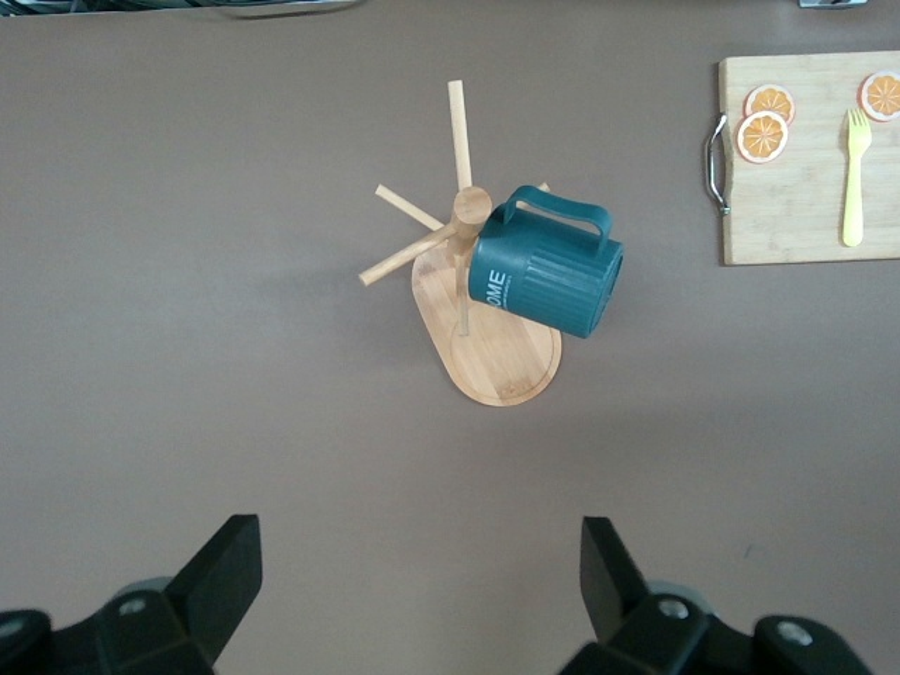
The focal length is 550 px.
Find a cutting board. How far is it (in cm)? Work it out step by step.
Location: (785, 217)
Opposite edges: (809, 54), (814, 260)
Size in the image = √((814 - 809)² + (260 - 54)²) = 206 px
Physical size ≈ 23.6 cm
Depth = focal length × physical size / size in the image = 550 × 23.6 / 206 = 63.0 cm
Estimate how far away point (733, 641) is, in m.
0.104
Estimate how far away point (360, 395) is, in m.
0.634
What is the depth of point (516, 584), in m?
0.653
